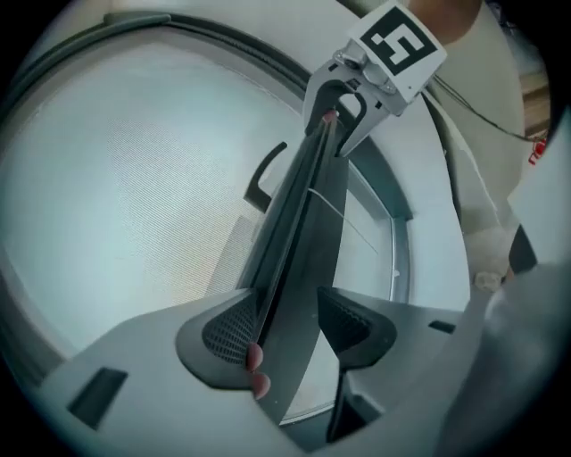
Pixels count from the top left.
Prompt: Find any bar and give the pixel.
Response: <299, 232>

